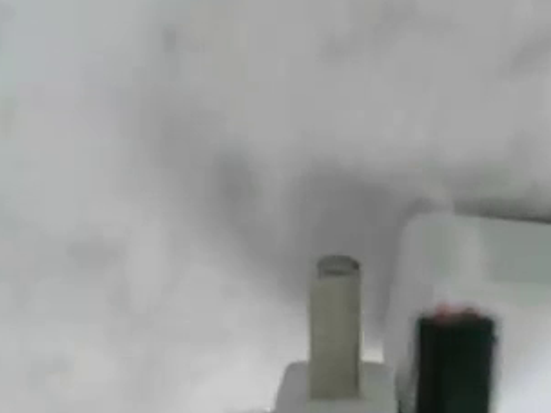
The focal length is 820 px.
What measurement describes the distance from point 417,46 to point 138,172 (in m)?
0.05

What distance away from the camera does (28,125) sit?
0.14 metres

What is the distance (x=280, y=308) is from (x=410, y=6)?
0.06 meters

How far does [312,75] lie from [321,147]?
0.038 ft

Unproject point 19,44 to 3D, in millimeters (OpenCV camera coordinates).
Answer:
(-39, -24, 133)

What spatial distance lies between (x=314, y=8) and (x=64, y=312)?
0.07 meters

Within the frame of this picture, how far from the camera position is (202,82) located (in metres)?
0.13

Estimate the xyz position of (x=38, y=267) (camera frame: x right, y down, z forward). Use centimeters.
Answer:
(-4.0, 1.1, 14.5)

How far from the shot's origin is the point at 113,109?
0.444 feet

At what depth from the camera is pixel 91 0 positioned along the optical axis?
0.13 meters

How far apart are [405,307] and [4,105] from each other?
7.1 centimetres

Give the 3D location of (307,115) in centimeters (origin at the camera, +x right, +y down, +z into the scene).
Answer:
(0.5, -1.5, 13.3)

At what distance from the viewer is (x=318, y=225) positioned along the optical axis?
0.456 feet

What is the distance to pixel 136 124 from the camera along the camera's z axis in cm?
13.6

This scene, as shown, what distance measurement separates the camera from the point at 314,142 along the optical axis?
135mm

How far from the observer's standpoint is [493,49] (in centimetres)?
12.8

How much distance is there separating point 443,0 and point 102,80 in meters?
0.05

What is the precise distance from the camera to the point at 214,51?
132mm
